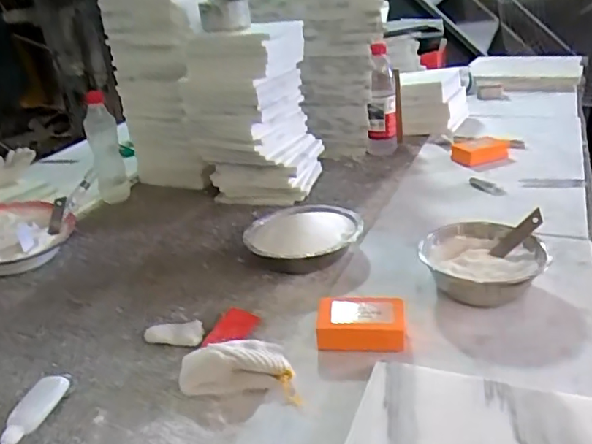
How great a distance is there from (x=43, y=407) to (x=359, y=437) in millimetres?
314

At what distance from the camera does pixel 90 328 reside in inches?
27.22

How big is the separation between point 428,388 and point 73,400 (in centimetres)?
36.3

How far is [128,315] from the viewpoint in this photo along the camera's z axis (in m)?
0.71

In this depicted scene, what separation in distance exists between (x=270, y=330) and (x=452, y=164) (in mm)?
580

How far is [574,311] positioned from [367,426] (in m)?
0.29

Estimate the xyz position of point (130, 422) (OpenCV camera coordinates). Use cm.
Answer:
(-16.2, 19.6, 54.1)

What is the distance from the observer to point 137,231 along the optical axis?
3.072 feet

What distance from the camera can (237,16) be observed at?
3.137 ft

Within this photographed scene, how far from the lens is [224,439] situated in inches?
19.90

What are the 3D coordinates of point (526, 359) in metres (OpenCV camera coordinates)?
(0.230, 0.137, 0.552)

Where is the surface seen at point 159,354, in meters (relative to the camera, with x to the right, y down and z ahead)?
(-0.155, 0.151, 0.630)

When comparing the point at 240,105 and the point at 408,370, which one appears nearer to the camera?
the point at 408,370

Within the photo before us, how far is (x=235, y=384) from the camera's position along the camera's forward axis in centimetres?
55.7

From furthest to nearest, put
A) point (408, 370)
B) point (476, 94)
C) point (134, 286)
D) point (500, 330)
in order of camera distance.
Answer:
1. point (476, 94)
2. point (134, 286)
3. point (500, 330)
4. point (408, 370)

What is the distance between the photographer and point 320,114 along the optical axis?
3.800ft

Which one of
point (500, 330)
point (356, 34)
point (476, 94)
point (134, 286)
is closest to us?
point (500, 330)

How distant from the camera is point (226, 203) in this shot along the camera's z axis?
1.01 m

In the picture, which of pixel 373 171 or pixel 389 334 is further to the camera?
pixel 373 171

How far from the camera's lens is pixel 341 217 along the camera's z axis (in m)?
0.80

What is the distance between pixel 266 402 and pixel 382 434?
12.0 centimetres

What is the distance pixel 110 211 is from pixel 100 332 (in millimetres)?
403

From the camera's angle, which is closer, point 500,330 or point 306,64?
point 500,330
